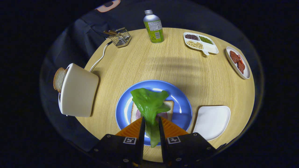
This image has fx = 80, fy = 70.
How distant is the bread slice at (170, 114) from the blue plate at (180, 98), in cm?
5.4 centimeters.
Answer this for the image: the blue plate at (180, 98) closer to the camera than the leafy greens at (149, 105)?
No.
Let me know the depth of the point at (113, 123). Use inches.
8.7 inches.
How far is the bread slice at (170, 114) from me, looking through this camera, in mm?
177 millimeters.
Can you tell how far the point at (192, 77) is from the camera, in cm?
21.1 centimeters.
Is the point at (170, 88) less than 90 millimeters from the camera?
No.
